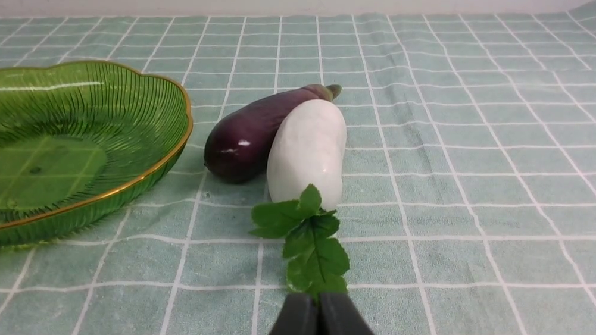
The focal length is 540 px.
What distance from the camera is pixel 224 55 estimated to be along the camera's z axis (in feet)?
2.048

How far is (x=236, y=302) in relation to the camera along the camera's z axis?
0.307 meters

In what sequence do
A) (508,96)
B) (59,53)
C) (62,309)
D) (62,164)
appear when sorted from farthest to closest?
(59,53)
(508,96)
(62,164)
(62,309)

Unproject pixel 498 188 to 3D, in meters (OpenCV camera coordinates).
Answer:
(0.147, 0.016, 0.396)

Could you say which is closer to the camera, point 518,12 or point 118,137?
point 118,137

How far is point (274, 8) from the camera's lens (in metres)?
0.742

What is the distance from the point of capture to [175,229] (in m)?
0.360

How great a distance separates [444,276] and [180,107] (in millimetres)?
250

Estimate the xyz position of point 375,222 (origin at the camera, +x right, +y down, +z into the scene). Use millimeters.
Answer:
(53, 37, 365)

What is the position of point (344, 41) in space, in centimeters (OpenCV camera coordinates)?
(5.5, -15.0, 65.3)

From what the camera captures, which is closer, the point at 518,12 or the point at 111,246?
the point at 111,246

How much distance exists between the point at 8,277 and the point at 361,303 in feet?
0.696

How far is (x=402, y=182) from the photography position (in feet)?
1.331

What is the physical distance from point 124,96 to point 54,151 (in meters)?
0.080

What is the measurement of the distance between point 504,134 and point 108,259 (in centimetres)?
33.0

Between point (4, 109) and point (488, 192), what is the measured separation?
40.6 cm

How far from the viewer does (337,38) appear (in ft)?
2.168

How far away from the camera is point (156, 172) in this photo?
1.200 feet

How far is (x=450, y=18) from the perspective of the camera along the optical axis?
2.335ft

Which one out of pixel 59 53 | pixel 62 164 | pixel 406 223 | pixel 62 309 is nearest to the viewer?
pixel 62 309

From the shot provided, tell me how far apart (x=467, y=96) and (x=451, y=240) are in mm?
218

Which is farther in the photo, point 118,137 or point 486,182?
point 118,137

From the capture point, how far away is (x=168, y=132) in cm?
44.3
